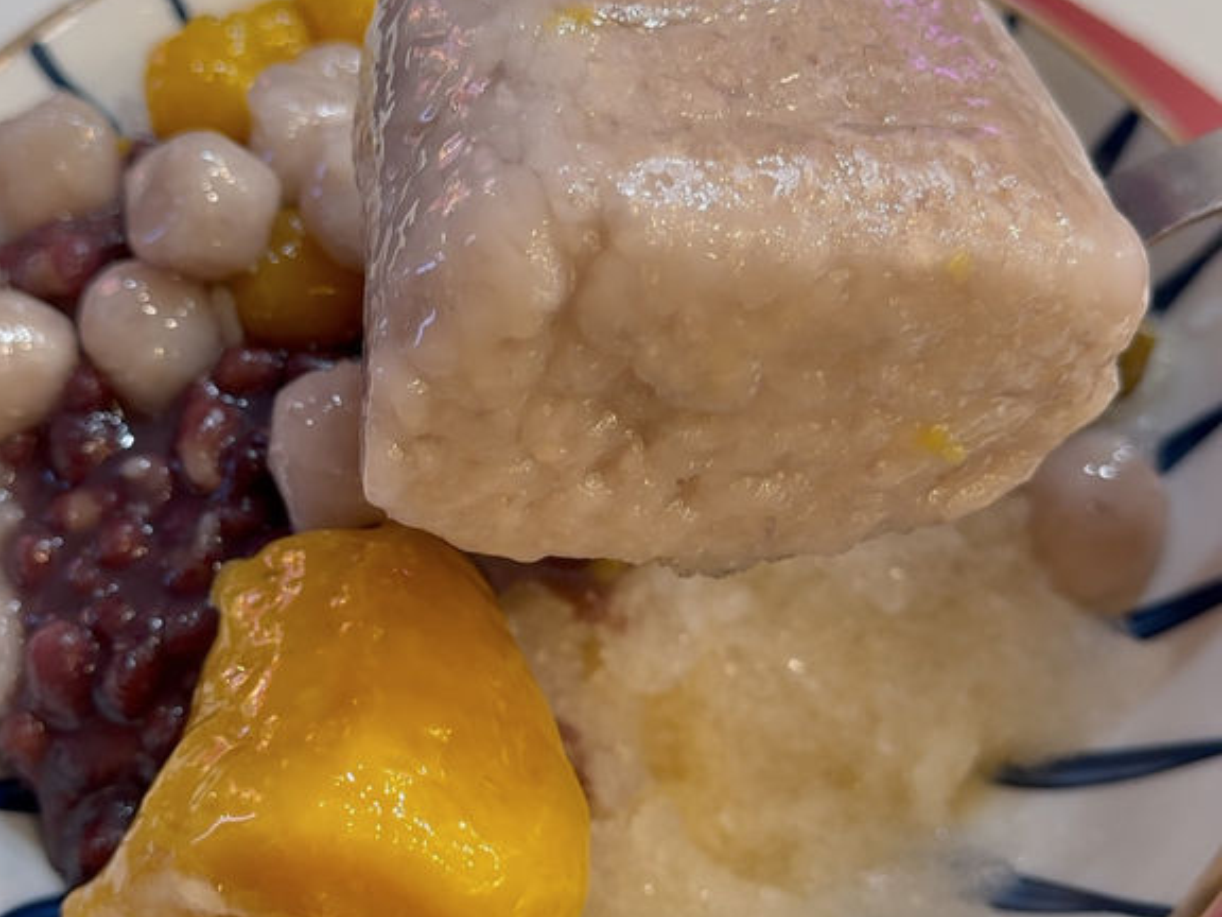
[INFO] Euclidean the yellow sweet potato chunk at 346,814–the large taro block at 716,236 (mm): 52
[INFO] the large taro block depth from viewpoint (mm): 150
